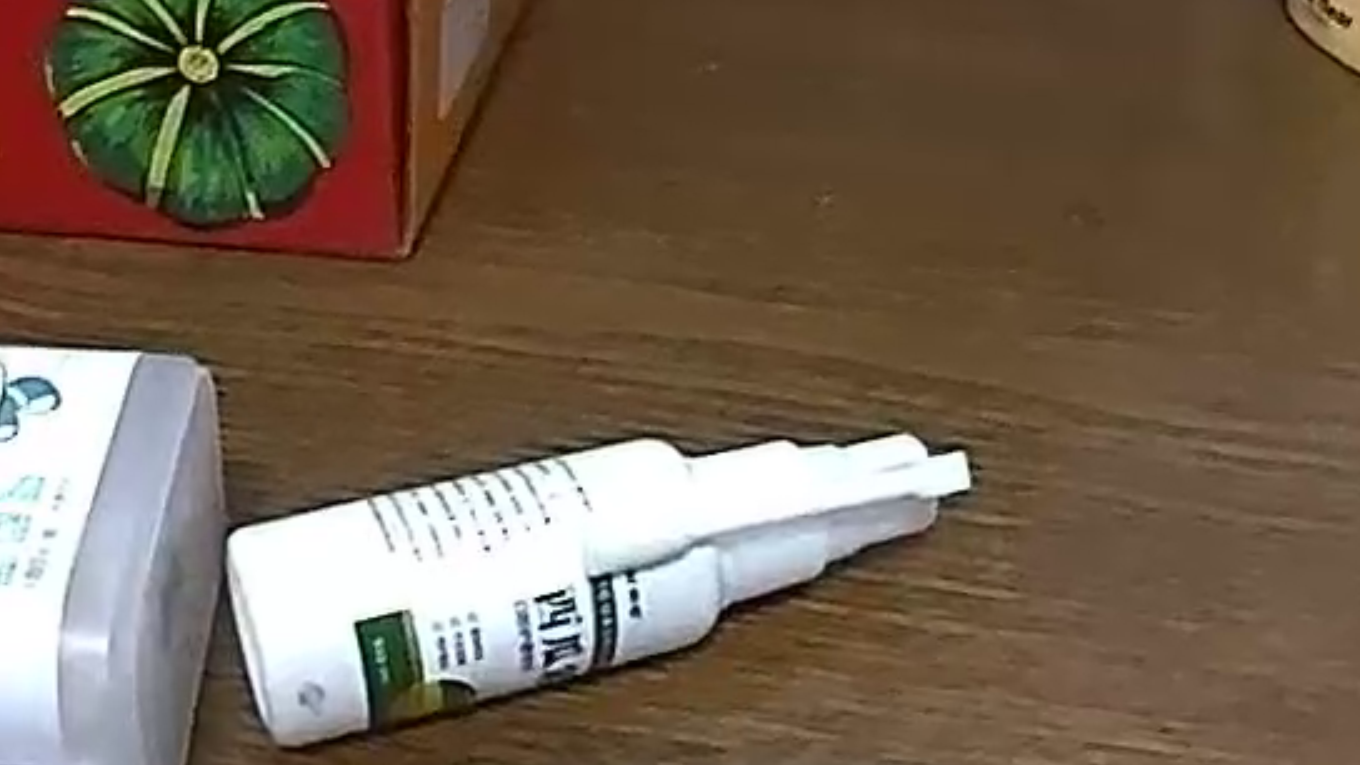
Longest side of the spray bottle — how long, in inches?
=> Around 3.8in
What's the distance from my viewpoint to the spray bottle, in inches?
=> Around 7.2in
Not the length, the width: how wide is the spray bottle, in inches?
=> Around 1.1in
